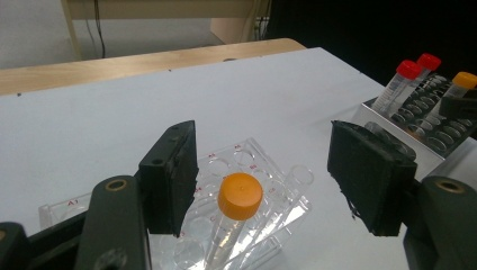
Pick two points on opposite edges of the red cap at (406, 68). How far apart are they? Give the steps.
True span ≈ 1.9 cm
Edge pixels: (401, 64), (416, 75)
Span in pixels = √((416 − 401)² + (75 − 64)²) = 19 px
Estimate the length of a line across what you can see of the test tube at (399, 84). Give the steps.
True span ≈ 6.5 cm
Edge pixels: (380, 114), (415, 63)
Span in pixels = √((415 − 380)² + (114 − 63)²) = 62 px
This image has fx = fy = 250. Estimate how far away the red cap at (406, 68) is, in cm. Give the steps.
Distance from the camera = focal length × true span ÷ span in pixels = 250 × 1.9 ÷ 19 = 25.0 cm
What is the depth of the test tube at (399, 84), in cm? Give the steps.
Distance from the camera = focal length × true span ÷ span in pixels = 250 × 6.5 ÷ 62 = 26.2 cm
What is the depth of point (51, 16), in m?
2.01
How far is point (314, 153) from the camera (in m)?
0.33
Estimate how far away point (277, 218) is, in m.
0.17
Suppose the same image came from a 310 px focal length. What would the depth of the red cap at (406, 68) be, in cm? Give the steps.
Distance from the camera = focal length × true span ÷ span in pixels = 310 × 1.9 ÷ 19 = 31.0 cm
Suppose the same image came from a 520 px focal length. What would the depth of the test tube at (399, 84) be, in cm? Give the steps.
Distance from the camera = focal length × true span ÷ span in pixels = 520 × 6.5 ÷ 62 = 54.5 cm
